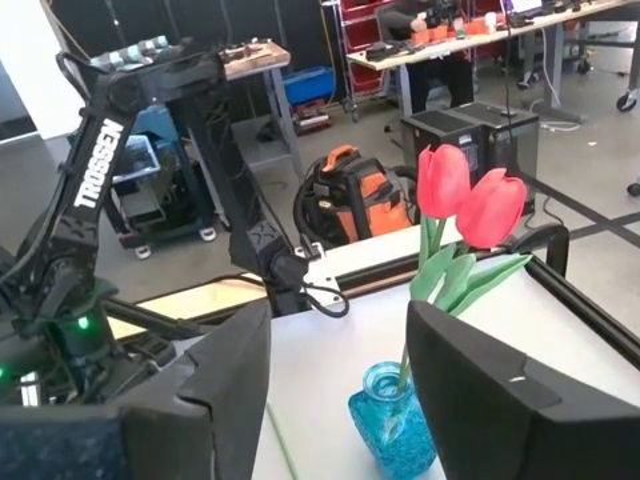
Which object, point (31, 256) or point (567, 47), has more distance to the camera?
point (567, 47)
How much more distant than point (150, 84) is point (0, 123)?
approx. 12.1 feet
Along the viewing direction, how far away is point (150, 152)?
approx. 8.1 feet
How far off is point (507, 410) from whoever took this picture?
approx. 0.2 feet
